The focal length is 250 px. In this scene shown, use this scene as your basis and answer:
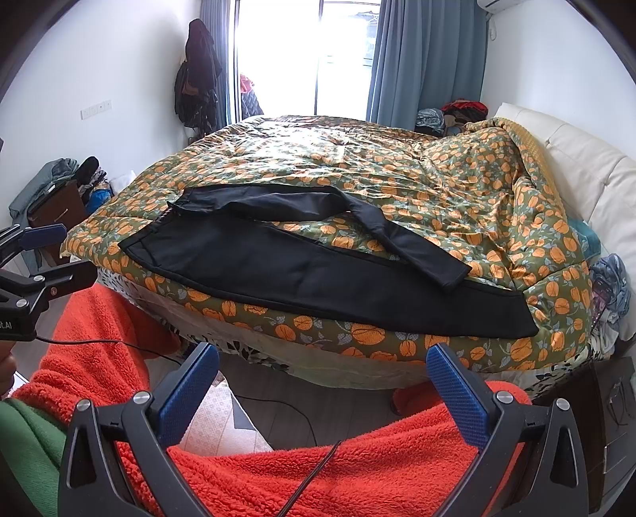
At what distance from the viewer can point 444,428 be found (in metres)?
0.19

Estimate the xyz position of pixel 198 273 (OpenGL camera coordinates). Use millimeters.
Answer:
(-235, 0, -431)

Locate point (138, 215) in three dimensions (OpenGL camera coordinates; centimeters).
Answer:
(-57.8, 18.6, -60.4)

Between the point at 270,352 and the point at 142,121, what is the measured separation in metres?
2.66

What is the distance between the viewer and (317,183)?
0.75 metres

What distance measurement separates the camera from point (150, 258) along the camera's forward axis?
1.451 ft

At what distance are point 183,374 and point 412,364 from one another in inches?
15.40

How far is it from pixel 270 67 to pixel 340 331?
3589mm

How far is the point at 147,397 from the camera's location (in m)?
0.06

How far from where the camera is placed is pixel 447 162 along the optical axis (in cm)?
100.3

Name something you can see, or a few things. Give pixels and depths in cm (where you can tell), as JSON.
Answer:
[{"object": "dark coat", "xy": [196, 75]}, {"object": "pumpkin-print duvet", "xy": [437, 175], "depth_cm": 88.1}, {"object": "bright window", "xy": [301, 52]}, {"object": "orange fleece", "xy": [358, 469], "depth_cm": 17.5}, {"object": "blue curtains", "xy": [421, 59]}, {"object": "pants", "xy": [301, 266], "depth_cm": 46.5}]

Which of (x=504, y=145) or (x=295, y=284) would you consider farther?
(x=504, y=145)

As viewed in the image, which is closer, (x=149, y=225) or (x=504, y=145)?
(x=149, y=225)

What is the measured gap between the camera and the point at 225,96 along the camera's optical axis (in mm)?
2292

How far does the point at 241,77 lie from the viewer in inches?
95.37

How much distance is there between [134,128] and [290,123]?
64.28 inches

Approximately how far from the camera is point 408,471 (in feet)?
0.54

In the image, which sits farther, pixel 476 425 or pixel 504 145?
pixel 504 145
